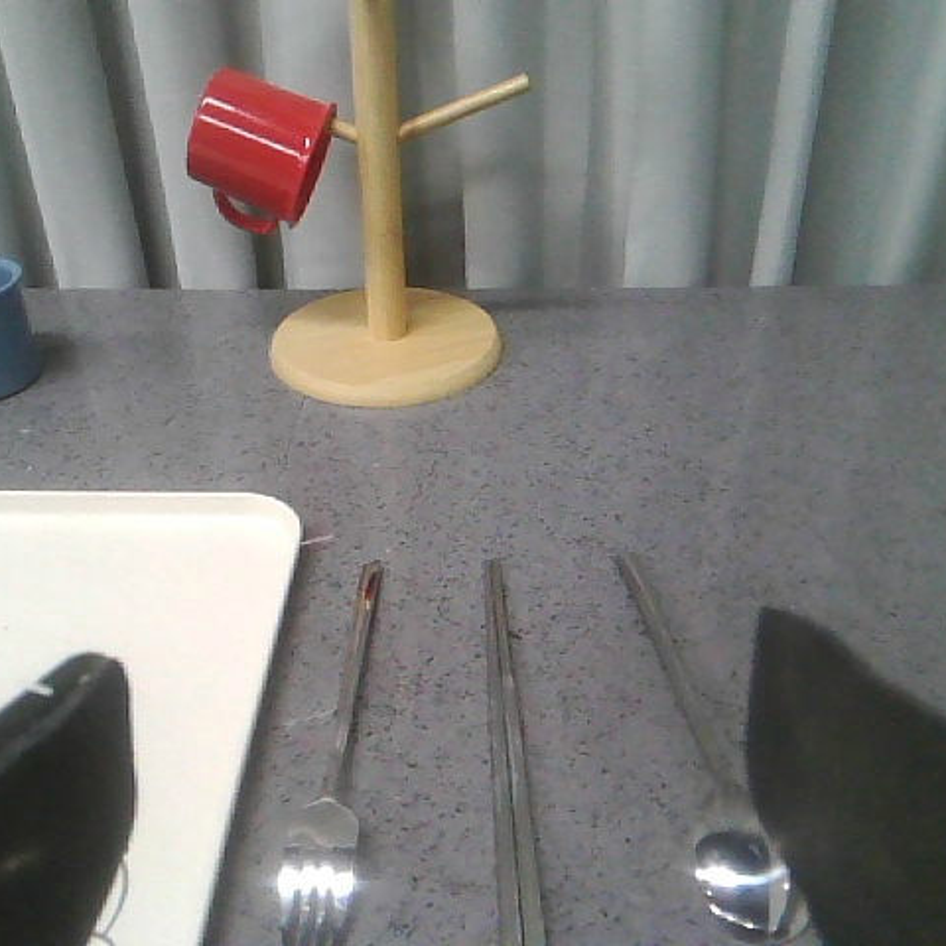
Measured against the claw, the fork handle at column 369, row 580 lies left.
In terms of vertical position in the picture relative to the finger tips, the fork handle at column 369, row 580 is further up.
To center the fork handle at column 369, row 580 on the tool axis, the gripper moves 3.2 cm to the left and 14.1 cm down.
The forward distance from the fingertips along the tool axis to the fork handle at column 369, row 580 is 29.8 cm.
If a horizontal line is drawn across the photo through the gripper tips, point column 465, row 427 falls above it.
